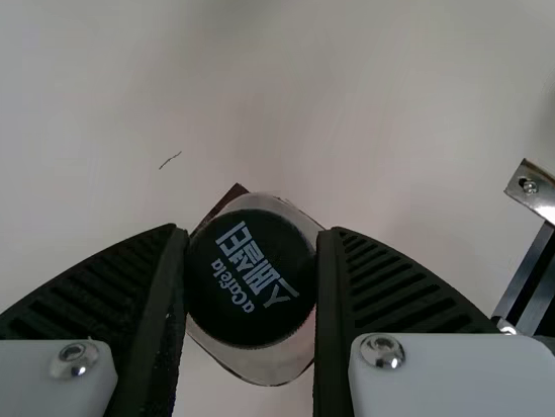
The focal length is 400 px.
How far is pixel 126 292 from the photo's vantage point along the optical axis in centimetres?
9.4

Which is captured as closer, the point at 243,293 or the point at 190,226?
the point at 243,293

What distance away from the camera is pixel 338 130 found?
335 mm

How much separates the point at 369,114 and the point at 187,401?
266 millimetres

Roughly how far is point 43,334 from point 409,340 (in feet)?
0.233

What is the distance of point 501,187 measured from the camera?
326mm

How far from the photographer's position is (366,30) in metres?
0.360

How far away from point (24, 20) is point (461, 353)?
1.429 feet

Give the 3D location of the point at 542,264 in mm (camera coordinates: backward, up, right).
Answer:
(-314, -45, 214)

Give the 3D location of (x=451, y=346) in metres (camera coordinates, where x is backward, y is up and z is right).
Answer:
(-0.069, -0.024, 0.031)

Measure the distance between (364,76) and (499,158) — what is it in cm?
13.6

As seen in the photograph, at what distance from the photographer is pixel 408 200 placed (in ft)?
1.052

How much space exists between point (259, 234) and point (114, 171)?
246 mm

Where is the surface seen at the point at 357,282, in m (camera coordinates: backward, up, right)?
(-0.098, -0.018, 0.020)

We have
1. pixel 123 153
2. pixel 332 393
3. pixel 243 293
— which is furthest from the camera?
pixel 123 153

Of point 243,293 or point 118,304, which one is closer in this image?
point 118,304

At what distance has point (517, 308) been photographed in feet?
1.001

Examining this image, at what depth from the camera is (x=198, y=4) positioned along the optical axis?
0.363 m

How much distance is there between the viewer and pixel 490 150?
33.4 cm

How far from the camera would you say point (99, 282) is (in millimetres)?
95

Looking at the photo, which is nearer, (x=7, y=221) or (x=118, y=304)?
(x=118, y=304)

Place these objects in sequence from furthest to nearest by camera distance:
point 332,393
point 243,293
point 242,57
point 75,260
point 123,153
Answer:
point 242,57 > point 123,153 > point 75,260 > point 243,293 > point 332,393

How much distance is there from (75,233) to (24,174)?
0.222 ft
